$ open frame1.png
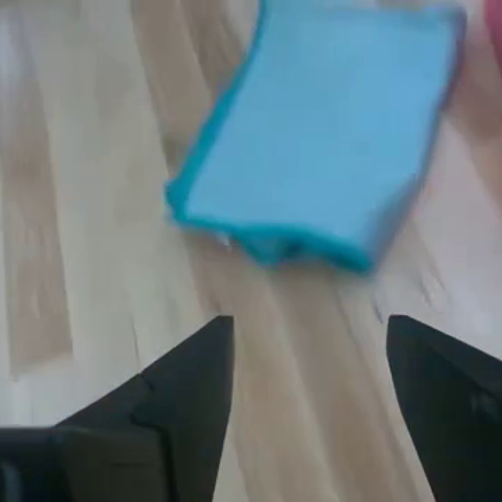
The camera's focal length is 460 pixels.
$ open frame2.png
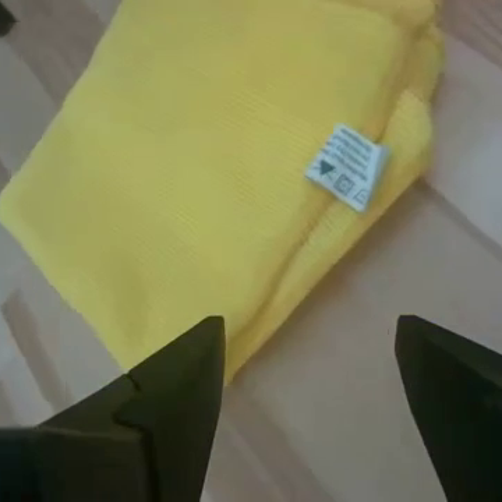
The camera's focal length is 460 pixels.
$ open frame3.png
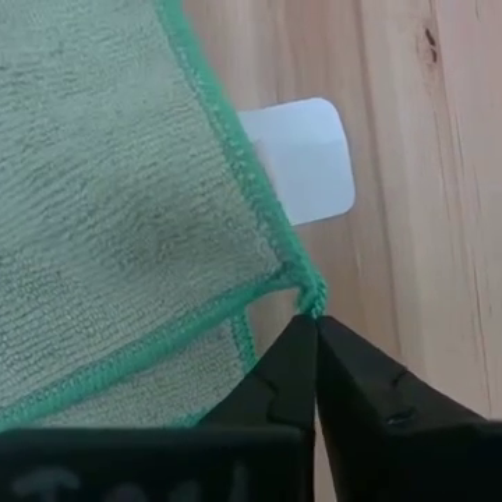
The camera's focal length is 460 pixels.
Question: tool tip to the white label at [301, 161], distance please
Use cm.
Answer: 5.2 cm

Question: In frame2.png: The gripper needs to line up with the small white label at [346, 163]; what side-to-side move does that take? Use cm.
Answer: right by 1.4 cm

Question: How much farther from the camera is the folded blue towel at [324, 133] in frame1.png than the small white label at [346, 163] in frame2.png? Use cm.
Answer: 12.5 cm

